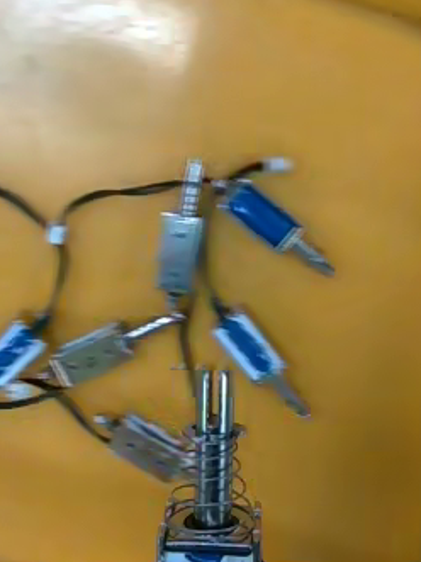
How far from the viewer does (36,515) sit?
0.947ft

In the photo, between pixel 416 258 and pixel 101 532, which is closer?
pixel 416 258

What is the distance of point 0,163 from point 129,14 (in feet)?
0.250

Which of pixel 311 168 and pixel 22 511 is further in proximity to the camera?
pixel 22 511

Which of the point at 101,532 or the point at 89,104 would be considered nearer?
the point at 89,104

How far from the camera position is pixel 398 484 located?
0.286 meters

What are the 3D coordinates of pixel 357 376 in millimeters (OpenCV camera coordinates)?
(61, 39, 277)

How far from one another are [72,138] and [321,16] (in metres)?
0.107

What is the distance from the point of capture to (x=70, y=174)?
0.861 ft

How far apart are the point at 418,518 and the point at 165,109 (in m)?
0.203

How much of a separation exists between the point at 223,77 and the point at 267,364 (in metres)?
0.112

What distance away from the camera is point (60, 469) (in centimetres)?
28.5

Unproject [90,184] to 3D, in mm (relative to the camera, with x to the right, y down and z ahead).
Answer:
(-47, -38, 263)

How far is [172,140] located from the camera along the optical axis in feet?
0.853

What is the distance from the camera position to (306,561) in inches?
11.52

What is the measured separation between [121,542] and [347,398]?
11.6cm

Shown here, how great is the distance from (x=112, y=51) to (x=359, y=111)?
0.098 metres

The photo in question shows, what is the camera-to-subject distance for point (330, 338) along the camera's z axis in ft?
0.900

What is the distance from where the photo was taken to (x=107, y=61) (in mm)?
255

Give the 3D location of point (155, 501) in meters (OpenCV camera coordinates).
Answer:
(-0.024, 0.095, 0.288)

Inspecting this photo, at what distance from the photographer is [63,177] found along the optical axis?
0.862ft
